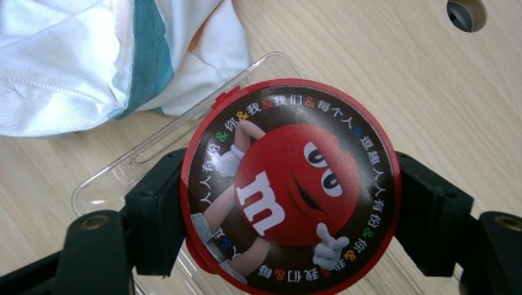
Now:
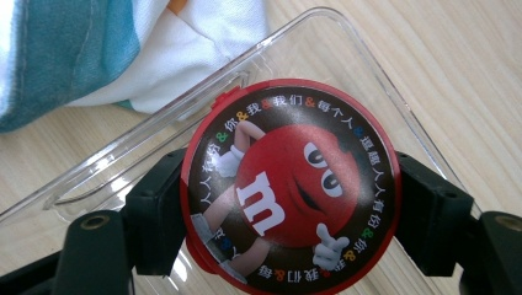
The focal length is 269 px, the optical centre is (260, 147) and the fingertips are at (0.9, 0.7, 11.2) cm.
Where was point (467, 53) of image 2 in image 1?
[388, 70]
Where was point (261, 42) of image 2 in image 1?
[247, 68]
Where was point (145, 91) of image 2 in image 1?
[172, 101]
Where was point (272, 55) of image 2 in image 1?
[254, 76]
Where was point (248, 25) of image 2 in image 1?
[237, 57]
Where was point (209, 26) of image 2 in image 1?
[213, 59]
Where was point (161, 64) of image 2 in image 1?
[183, 83]
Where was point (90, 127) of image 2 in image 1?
[134, 126]
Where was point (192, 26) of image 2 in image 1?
[202, 59]
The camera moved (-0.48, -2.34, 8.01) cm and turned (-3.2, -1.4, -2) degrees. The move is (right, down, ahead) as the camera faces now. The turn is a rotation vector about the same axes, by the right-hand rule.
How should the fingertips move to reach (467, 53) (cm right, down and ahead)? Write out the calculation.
Same point in image 1: (388, 70)
Lens distortion: small
Without the rotation = (388, 70) rotated by (3.2, 1.4, 2) degrees = (401, 57)
Parallax in x = 401 - 467 = -66 px
Pixels from centre = 401 - 260 = 141 px
Depth = (focal length * move right - pixels from centre * move ahead) / parallax = (269 * (-0.48) - 141 * 8.01) / (-66) = (-129.12 - 1129.41) / (-66) = -1258.53 / (-66) = 19.1 cm
Right of the camera: about 14.9 cm
Down from the camera: about -6.8 cm
Offset = (right, down, depth) - fingertips = (14.9, -6.8, 19.1) - (0.9, 0.7, 11.2) = (14.0, -7.5, 7.9) cm
Between the fingers? no
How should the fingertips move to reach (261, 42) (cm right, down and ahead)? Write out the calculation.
Same point in image 1: (247, 68)
Lens distortion: small
Without the rotation = (247, 68) rotated by (3.2, 1.4, 2) degrees = (256, 51)
Parallax in y = 51 - 42 = 9 px, too small to triangulate
Depth: about 15.5 cm
Right of the camera = (x - centre x) * depth / focal length = (261 - 260) * 15.5 / 269 = 0.1 cm
Down from the camera = (y - centre y) * depth / focal length = (42 - 147) * 15.5 / 269 = -6.1 cm
Offset = (right, down, depth) - fingertips = (0.1, -6.1, 15.5) - (0.9, 0.7, 11.2) = (-0.8, -6.8, 4.3) cm
Between the fingers? no
